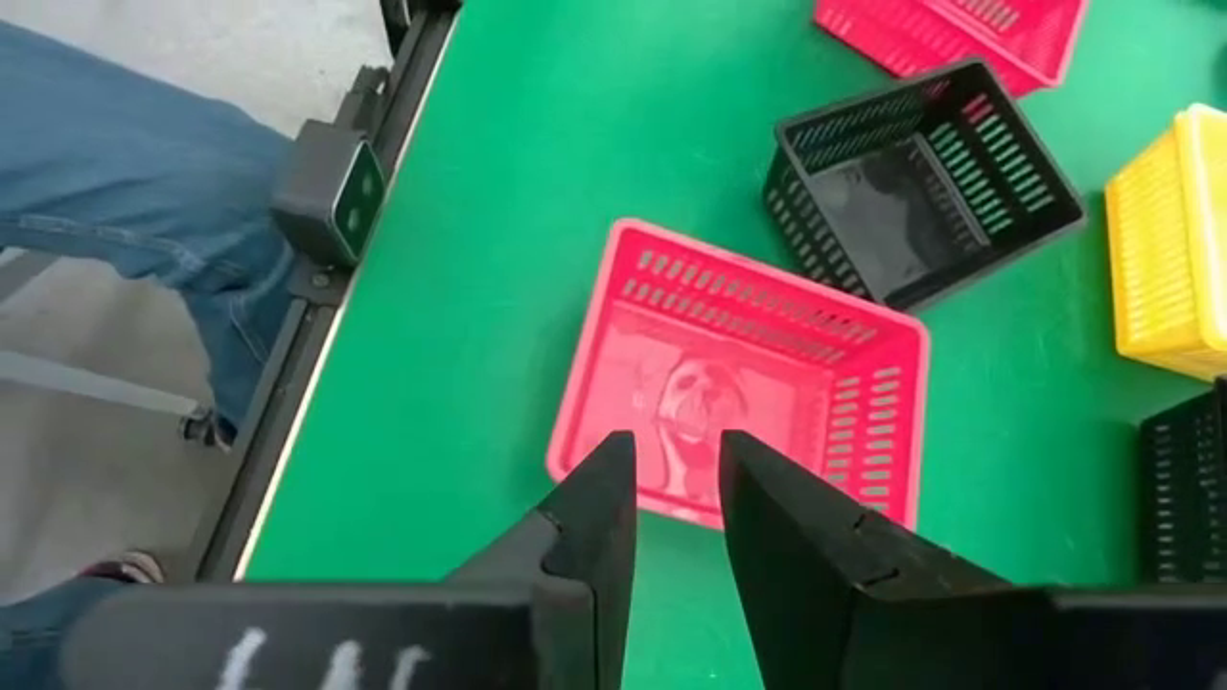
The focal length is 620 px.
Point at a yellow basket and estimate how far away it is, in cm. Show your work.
Position in the image: (1170, 188)
Edge pixels: (1166, 133), (1166, 367)
Size in the image = 367 − 133 = 234 px
Physical size ≈ 13.8 cm
Depth = focal length × physical size / size in the image = 620 × 13.8 / 234 = 36.6 cm
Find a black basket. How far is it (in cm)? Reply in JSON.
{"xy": [917, 190], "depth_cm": 37.3}
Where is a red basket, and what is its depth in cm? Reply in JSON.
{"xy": [913, 35], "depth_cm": 35.6}
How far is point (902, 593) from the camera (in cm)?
5.5
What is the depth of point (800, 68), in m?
0.382
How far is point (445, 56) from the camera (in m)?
0.328
